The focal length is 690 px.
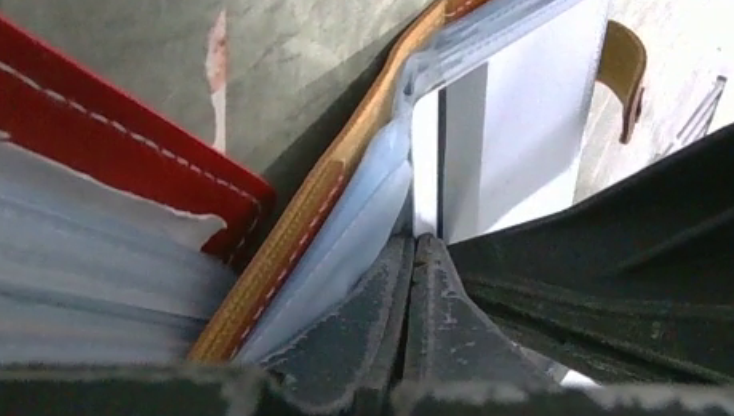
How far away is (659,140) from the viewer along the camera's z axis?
439 mm

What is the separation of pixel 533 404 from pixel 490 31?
0.357ft

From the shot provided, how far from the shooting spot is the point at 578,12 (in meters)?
0.152

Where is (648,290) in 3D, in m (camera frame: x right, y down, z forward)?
(0.052, 0.015, 0.124)

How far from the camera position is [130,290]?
88 millimetres

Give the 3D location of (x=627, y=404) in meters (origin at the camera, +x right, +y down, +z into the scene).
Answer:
(0.013, 0.009, 0.033)

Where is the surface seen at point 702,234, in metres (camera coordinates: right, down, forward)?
(0.063, 0.005, 0.124)

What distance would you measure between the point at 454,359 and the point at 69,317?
0.044 m

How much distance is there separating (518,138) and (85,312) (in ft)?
0.335

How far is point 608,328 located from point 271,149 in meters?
0.066

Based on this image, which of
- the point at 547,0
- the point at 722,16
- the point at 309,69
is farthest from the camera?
the point at 722,16

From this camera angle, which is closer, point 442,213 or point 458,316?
point 458,316

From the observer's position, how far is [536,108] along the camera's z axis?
0.156 meters

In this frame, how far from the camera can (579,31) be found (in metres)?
0.157

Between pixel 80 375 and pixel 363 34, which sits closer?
pixel 80 375

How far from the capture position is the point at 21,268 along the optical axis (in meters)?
0.074

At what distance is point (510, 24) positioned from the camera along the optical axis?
0.135 m

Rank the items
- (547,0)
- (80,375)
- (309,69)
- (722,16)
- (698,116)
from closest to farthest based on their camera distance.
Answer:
(80,375) < (309,69) < (547,0) < (722,16) < (698,116)

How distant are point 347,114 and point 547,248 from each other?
5.3cm

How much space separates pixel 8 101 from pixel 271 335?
2.01 inches

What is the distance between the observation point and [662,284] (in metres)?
0.123

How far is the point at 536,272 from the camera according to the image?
5.34 inches

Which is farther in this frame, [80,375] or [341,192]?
[341,192]
